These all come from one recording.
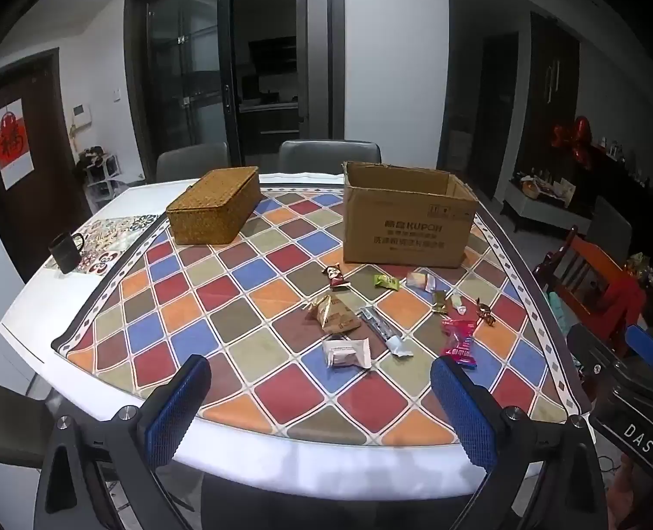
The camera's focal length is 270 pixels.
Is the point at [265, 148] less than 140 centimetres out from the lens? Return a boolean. False
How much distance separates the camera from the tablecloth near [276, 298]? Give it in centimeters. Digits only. 43
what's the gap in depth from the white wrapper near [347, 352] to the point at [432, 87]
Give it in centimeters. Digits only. 89
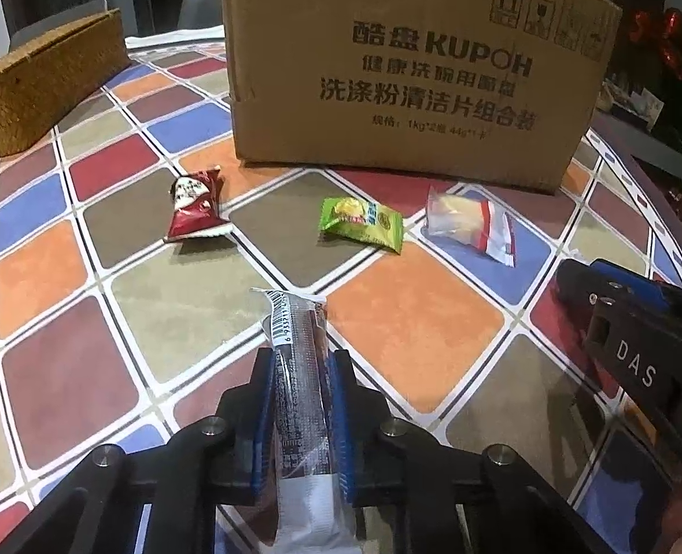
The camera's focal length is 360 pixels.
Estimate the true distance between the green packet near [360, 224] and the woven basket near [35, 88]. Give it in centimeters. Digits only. 35
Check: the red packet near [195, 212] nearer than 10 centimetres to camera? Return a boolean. False
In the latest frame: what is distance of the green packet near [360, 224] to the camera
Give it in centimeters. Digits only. 17
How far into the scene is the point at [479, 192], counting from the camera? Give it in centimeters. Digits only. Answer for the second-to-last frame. 280
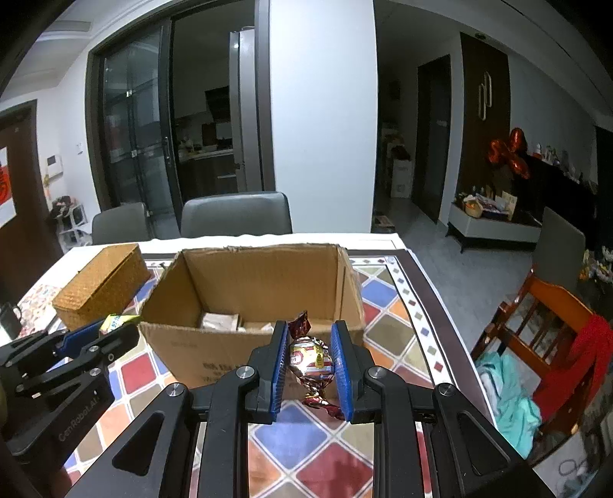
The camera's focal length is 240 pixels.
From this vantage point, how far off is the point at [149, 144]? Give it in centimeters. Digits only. 125
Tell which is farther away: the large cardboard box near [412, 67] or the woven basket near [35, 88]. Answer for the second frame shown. woven basket
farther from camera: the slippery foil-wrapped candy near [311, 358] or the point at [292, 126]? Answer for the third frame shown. point at [292, 126]
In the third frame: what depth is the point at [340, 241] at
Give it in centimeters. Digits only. 64
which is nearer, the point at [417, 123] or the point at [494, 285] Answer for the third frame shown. point at [494, 285]
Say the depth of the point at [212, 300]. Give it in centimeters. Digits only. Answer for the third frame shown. 36
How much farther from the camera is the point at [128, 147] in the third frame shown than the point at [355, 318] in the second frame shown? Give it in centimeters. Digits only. 108
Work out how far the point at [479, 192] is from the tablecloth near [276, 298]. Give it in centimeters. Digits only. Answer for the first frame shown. 323
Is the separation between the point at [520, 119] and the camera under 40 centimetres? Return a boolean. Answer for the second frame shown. True
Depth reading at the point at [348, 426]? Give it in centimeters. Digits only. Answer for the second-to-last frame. 8
